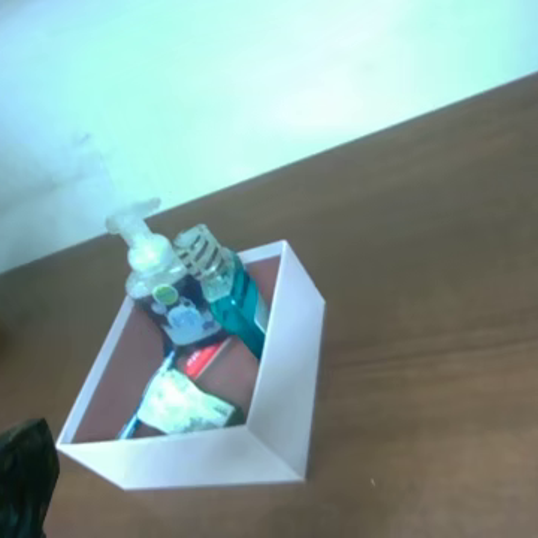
gap between jaw tips and the bottle at [229, 289], in centimeters? A rough figure will do. Leave out the unit.
Answer:
28
Forward distance along the gripper's axis, fingertips to the box at [253, 453], in centimeters? A rough figure will do. Leave out the unit.
Answer:
19
Check whether the box at [253, 453] lies right of the TCP. (Y/N)
Answer:
N
State the up/down offset of the box at [253, 453] from the gripper's pointing line in the gripper's own frame. (Unit: centimeters) A rough figure will do. Leave out the unit. Count up as positive.
Answer:
-20
